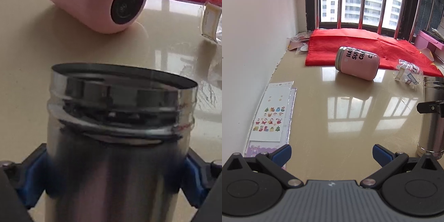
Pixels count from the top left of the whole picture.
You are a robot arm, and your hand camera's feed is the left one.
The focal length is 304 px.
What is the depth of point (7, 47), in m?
0.333
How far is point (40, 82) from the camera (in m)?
0.296
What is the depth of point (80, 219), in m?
0.095
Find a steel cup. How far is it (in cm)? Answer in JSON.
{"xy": [118, 142], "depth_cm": 8.9}
